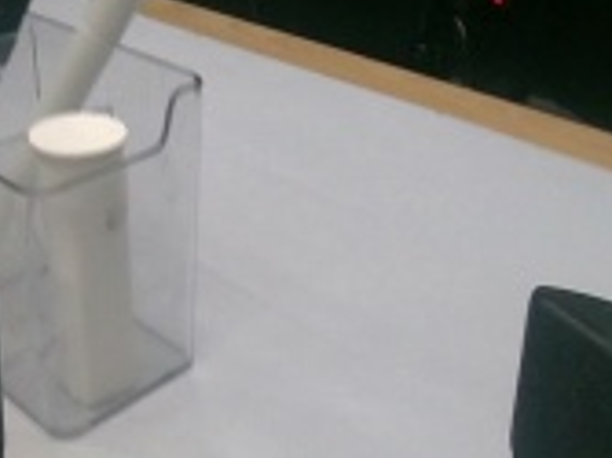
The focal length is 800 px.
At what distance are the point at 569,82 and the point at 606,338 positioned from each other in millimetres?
2257

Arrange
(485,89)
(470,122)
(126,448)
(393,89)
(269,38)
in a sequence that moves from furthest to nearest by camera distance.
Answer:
(485,89), (269,38), (393,89), (470,122), (126,448)

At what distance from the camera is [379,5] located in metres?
1.879

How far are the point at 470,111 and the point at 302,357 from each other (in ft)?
1.019

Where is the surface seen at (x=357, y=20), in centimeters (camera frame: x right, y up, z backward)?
(10.7, 47.2, -189.2)

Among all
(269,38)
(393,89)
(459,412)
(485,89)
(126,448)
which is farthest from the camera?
(485,89)

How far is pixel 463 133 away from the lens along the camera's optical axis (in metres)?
0.465

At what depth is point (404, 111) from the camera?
0.487m

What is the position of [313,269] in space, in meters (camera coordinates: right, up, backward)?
(0.002, -0.017, -0.330)

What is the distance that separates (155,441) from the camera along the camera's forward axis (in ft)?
0.777

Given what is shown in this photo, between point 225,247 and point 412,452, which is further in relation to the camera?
point 225,247

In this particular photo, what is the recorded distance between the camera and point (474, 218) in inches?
15.08

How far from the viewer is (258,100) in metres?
0.486

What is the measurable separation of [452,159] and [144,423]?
25.0cm

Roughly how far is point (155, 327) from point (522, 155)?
0.870 feet

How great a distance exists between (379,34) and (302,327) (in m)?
1.690

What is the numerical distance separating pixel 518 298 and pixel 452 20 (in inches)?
74.66

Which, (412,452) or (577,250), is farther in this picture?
(577,250)

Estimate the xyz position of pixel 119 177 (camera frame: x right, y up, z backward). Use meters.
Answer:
(-0.049, 0.013, -0.206)

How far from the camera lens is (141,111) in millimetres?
242

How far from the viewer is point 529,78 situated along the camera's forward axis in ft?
7.635

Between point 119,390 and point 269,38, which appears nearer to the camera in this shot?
point 119,390

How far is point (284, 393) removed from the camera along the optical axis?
0.263m
